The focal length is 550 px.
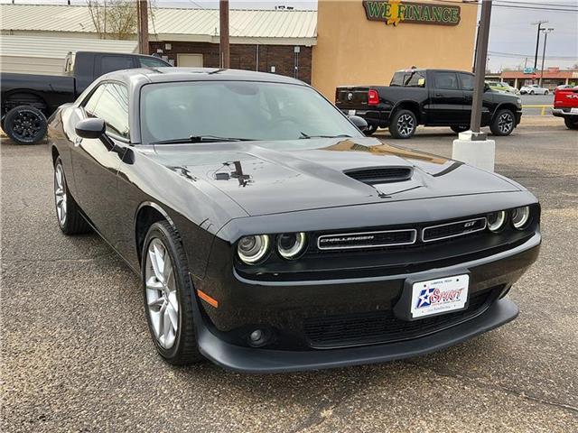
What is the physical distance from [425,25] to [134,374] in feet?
90.5

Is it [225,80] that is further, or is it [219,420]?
[225,80]

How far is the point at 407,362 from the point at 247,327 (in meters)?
0.97

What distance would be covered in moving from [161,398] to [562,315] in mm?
2469

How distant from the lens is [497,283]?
2.60 m

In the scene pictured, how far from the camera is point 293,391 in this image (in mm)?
2467

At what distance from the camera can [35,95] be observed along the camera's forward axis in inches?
420

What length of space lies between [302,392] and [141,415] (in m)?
0.70

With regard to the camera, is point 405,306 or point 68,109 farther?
point 68,109

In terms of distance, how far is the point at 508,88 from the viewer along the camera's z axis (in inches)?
1547

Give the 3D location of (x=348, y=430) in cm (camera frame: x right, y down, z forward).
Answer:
(24, 86, 220)

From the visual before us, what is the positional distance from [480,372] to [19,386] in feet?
7.12

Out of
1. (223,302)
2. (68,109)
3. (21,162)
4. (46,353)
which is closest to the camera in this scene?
(223,302)

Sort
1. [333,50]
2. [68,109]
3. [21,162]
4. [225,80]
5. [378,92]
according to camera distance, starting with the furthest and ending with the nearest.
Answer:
[333,50] → [378,92] → [21,162] → [68,109] → [225,80]

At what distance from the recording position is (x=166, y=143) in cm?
320

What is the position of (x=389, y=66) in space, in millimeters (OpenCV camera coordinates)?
(4965, -7415, 27000)

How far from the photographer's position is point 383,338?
237 cm

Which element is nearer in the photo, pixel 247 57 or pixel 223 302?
pixel 223 302

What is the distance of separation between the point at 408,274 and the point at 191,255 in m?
0.91

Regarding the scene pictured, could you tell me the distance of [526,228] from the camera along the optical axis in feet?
9.19

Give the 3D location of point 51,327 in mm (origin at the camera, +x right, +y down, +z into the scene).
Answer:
(-1336, 624, 3086)

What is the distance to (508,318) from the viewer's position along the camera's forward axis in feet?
9.00

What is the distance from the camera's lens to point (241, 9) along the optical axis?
103 ft
